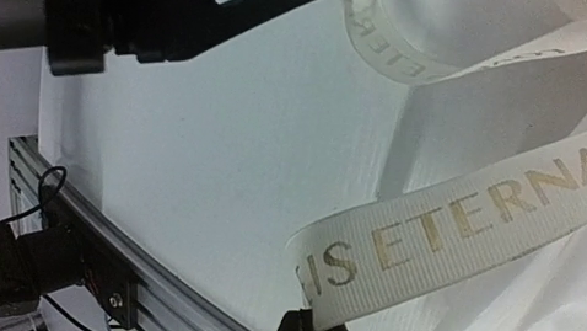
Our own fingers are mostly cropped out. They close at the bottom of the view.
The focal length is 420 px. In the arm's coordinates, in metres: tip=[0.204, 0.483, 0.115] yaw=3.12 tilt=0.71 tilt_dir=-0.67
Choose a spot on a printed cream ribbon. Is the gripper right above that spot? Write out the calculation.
Printed cream ribbon: at (377, 255)
Where the gripper would land: (453, 209)
Offset right in the image: about 0.013 m, after correcting for the viewing angle (in raw pixels, the point is left of the landing spot)
Offset up in the image: about 0.019 m, after correcting for the viewing angle (in raw pixels, the point is below the landing spot)
Image right, in the arm's axes = (cos(yaw), sin(yaw)) = (cos(3.12), sin(3.12)) = (-1.000, 0.022)
Image up, in the arm's axes = (-sin(yaw), cos(yaw)) = (-0.022, -1.000)
Move = offset right * image right + offset up * image up = 0.013 * (-1.000, 0.022) + 0.019 * (-0.022, -1.000) = (-0.013, -0.019) m
Goal = tip + move = (0.204, 0.483) + (-0.013, -0.019) = (0.191, 0.464) m
Distance to move = sqrt((-0.013)^2 + (-0.019)^2) = 0.023 m
Lined up (within 0.02 m)? 0.023 >= 0.02, so no
